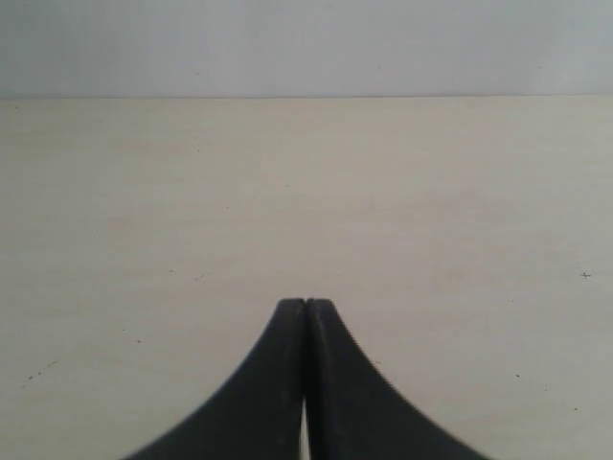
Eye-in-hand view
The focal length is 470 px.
Prompt: So is the point at <202, 424> further from the camera than 13 cm, would you say? Write 1 for yes and 0 for no.
Response: 0

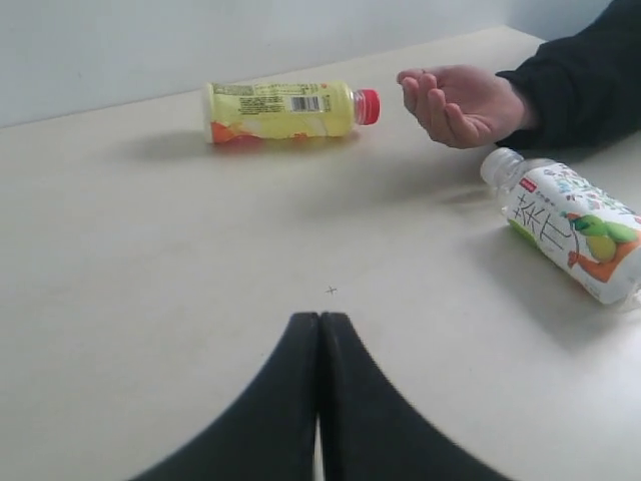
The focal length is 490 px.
Prompt: So is the point at <150, 402> further from the camera than 20 cm, would you say? Write 1 for yes and 0 for no.
Response: 1

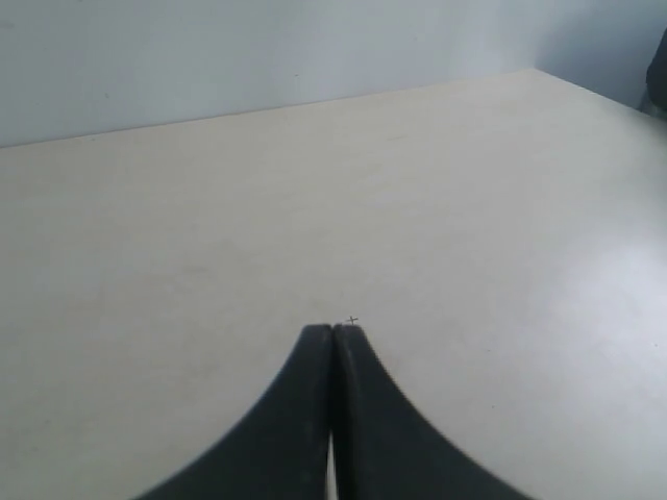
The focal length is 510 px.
Prompt: So is the point at <403, 158> further from the camera than 140 cm, would you say? Write 1 for yes and 0 for no.
Response: 0

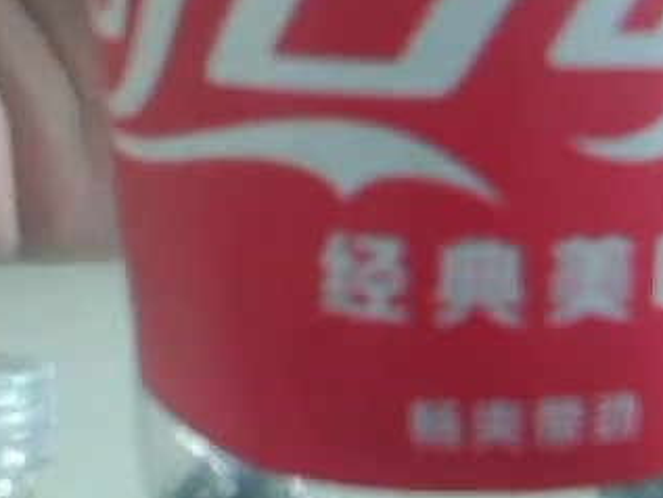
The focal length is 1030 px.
Prompt: So is the point at <275, 415> further from the camera than 5.3 cm, would you say? Write 1 for yes and 0 for no.
Response: 1

